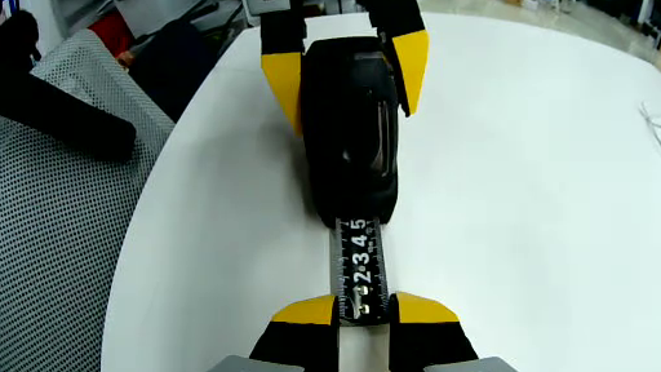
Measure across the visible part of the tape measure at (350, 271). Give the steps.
Real size ≈ 2.4 cm
Opposite edges: (333, 273), (384, 270)
Size in the image = √((384 − 333)² + (273 − 270)²) = 51 px
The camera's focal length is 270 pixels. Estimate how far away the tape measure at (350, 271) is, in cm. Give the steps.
Depth = focal length × real size ÷ size in the image = 270 × 2.4 ÷ 51 = 12.7 cm
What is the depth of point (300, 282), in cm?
13.0
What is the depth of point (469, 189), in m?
0.167
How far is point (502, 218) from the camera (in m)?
0.151
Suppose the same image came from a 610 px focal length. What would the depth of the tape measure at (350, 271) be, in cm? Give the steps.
Depth = focal length × real size ÷ size in the image = 610 × 2.4 ÷ 51 = 28.7 cm
